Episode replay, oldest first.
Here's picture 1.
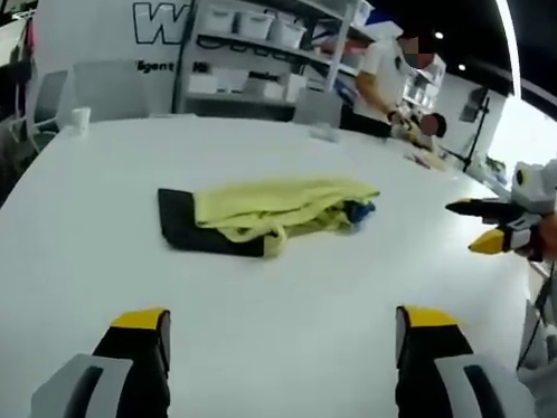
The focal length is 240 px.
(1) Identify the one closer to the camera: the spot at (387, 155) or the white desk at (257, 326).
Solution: That would be the white desk at (257, 326).
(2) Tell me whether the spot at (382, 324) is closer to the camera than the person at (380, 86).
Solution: yep
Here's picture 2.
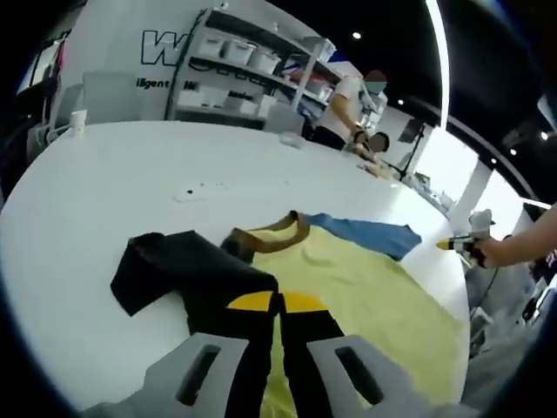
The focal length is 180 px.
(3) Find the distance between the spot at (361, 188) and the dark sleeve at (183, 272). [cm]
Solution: Looks like 67.7 cm.
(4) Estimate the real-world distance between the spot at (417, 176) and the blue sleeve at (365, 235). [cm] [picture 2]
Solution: I get 374.5 cm.
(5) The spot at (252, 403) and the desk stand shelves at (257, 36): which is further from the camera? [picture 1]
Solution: The desk stand shelves at (257, 36) is more distant.
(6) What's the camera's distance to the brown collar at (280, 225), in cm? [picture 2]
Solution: It's about 28.1 cm away.
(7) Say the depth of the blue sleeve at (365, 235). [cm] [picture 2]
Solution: 35.2 cm.
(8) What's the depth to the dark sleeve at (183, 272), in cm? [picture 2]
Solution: Close to 12.2 cm.
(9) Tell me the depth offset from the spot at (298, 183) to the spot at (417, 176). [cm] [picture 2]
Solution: 251.4 cm more distance.
